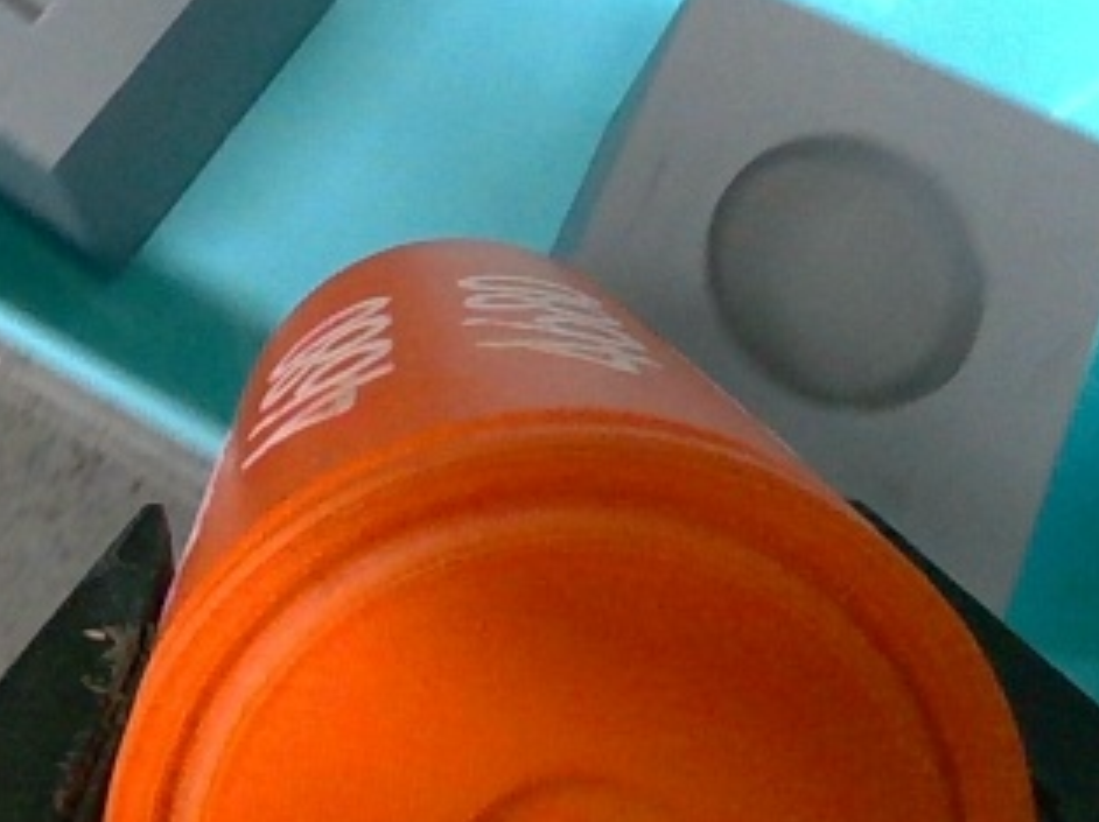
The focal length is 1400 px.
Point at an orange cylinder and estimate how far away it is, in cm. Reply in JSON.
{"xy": [554, 732], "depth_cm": 6.5}
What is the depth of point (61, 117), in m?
0.241
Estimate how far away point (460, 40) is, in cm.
33.5
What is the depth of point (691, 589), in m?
0.064
